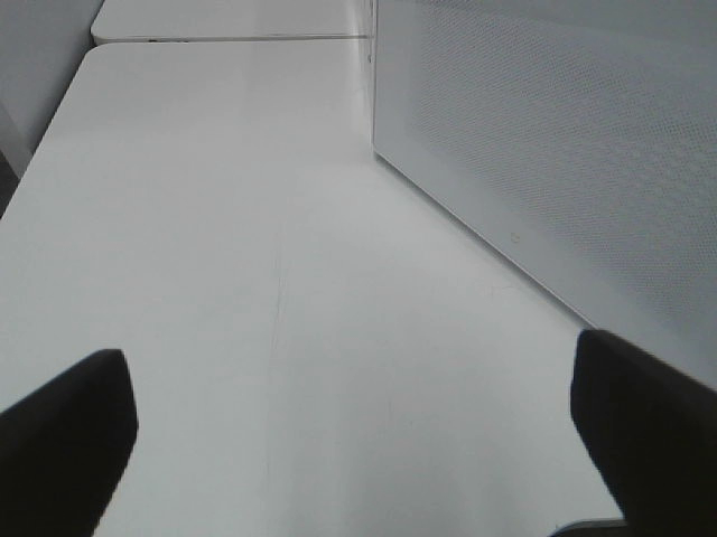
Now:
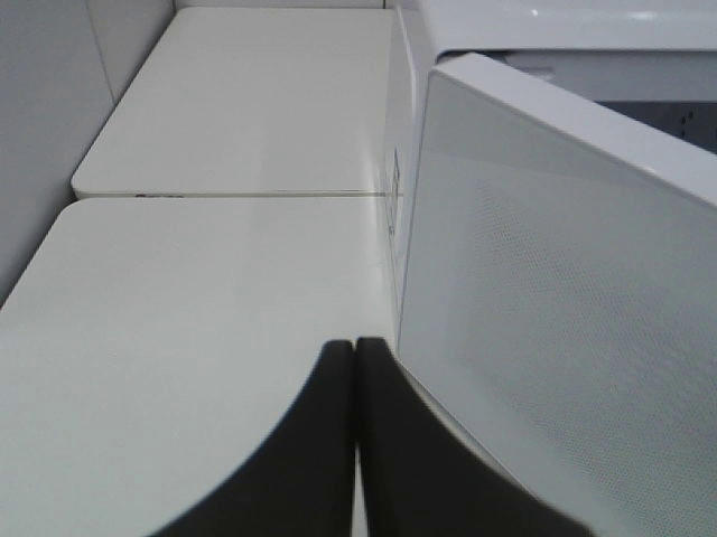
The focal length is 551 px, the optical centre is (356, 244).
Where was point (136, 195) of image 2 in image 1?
[148, 40]
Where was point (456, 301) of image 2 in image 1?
[411, 75]
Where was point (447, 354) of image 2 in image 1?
[407, 127]
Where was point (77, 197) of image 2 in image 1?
[97, 43]
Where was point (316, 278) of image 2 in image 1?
[307, 100]
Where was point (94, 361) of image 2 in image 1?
[128, 159]
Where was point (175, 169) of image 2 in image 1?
[180, 20]
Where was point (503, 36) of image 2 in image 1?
out of view
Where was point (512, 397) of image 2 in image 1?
[452, 146]
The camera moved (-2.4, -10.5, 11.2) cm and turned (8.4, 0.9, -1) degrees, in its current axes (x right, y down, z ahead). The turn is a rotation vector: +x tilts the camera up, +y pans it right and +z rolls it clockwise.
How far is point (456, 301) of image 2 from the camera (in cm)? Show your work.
In image 1: (411, 75)
Lens distortion: small
With the camera's turn undone = (411, 75) rotated by (-8.4, -0.9, 1) degrees = (403, 161)
Parallax in y = 161 - 301 = -140 px
Pixels from centre = 161 - 244 = -83 px
Depth = (focal length × move down - pixels from centre × move ahead) / parallax = (551 × (-10.5) - (-83) × 11.2) / (-140) = (-5785.5 - (-929.6)) / (-140) = -4855.9 / (-140) = 34.7 cm
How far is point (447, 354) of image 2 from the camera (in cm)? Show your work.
In image 1: (407, 127)
Lens distortion: small
With the camera's turn undone = (407, 127) rotated by (-8.4, -0.9, 1) degrees = (399, 210)
Parallax in y = 210 - 354 = -144 px
Pixels from centre = 210 - 244 = -34 px
Depth = (focal length × move down - pixels from centre × move ahead) / parallax = (551 × (-10.5) - (-34) × 11.2) / (-144) = (-5785.5 - (-380.8)) / (-144) = -5404.7 / (-144) = 37.5 cm
